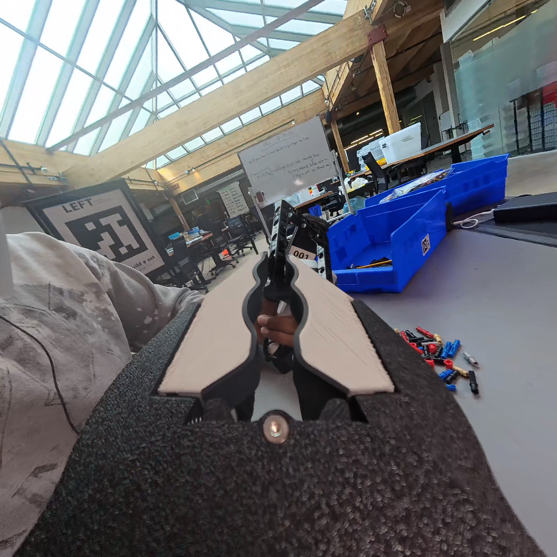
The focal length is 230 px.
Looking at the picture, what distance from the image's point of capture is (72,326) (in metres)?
0.289

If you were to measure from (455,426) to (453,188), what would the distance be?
692 mm

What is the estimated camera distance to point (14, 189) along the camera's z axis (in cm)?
441.8

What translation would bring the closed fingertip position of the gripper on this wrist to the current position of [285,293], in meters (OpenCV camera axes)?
(0.004, 0.024, -0.003)

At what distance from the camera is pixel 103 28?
15.041ft

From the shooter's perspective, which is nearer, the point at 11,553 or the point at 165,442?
the point at 165,442

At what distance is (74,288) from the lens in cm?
32.2

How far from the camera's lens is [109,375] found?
0.299 meters

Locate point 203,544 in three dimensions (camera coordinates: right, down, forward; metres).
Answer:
(-0.012, 0.043, 0.037)

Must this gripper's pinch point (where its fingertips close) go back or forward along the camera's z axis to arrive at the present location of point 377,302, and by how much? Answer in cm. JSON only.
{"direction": "forward", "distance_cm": 22.8}

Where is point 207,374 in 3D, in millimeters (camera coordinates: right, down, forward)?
(-20, 28, 67)

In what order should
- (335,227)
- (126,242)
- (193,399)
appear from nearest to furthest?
(193,399), (335,227), (126,242)

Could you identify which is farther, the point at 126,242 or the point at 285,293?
the point at 126,242

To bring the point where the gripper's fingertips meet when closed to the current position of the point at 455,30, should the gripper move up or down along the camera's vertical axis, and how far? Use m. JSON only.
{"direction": "up", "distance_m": 4.405}

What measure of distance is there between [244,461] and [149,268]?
845 mm

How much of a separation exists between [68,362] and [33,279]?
11.3 centimetres

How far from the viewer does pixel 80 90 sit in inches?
194.10

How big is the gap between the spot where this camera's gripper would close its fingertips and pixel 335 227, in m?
0.463

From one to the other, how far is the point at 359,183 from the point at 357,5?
4.447 meters

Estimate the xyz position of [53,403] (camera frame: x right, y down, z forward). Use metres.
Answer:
(-0.224, 0.124, 0.233)

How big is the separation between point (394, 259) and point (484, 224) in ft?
1.014

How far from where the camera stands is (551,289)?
0.265m

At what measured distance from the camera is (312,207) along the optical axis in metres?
3.117

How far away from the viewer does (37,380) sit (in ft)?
0.754

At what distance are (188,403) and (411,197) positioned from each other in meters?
0.623

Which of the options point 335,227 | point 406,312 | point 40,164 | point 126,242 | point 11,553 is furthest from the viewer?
point 40,164

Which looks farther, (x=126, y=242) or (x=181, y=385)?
(x=126, y=242)
